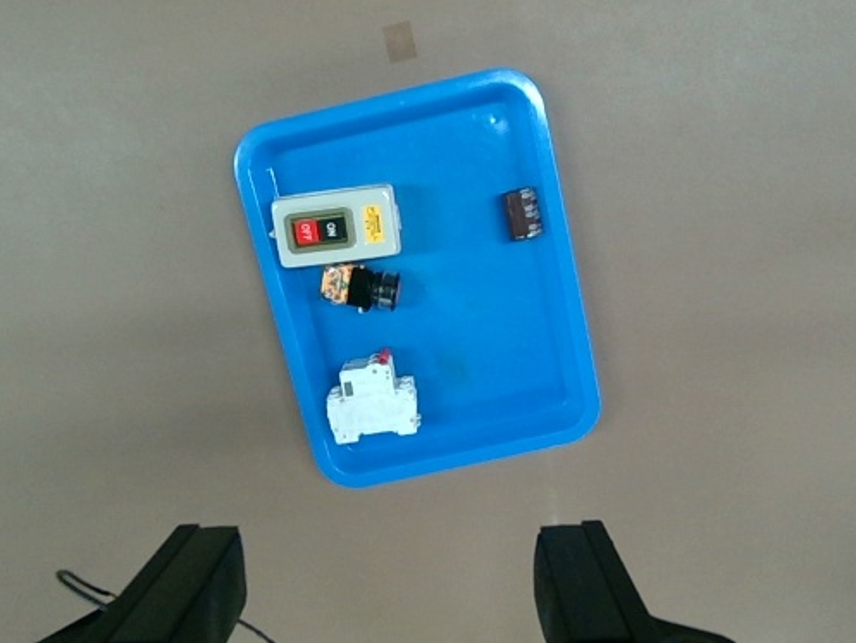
width (the blue tray at (486, 326)): 0.263m.
measured depth of the blue tray at (486, 326): 0.614m.
